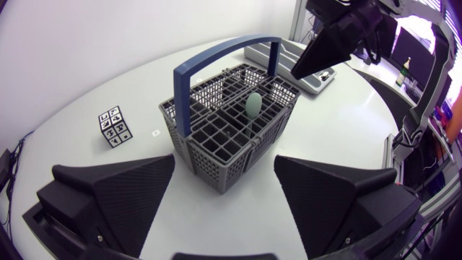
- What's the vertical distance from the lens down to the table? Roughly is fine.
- approximately 29 cm
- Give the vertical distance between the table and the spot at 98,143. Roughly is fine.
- approximately 0 cm
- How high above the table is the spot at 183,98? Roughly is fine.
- approximately 17 cm
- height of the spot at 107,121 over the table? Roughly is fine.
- approximately 6 cm
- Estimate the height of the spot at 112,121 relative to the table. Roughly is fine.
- approximately 6 cm
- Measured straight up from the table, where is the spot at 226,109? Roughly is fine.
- approximately 12 cm
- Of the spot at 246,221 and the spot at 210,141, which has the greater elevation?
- the spot at 210,141
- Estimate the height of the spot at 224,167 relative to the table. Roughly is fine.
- approximately 11 cm
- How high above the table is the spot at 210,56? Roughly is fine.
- approximately 21 cm
